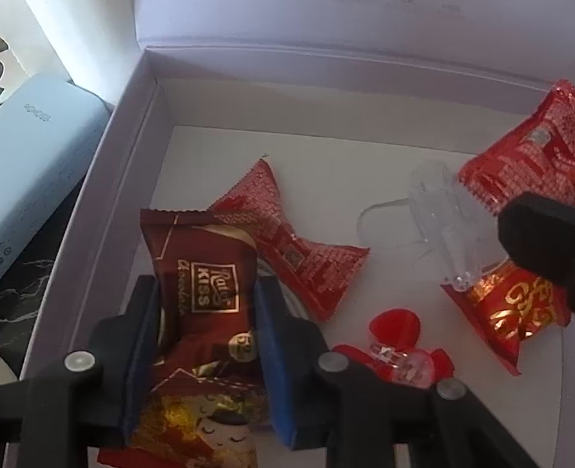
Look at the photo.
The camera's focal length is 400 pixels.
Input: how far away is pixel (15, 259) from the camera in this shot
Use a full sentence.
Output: From the viewpoint of this photo, pixel (15, 259) is 163 millimetres away.
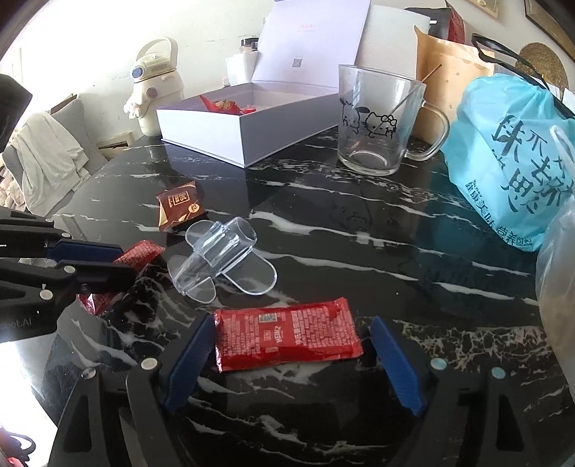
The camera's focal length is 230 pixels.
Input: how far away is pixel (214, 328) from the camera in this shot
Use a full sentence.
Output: From the viewpoint of this photo, pixel (214, 328) is 106 millimetres away.
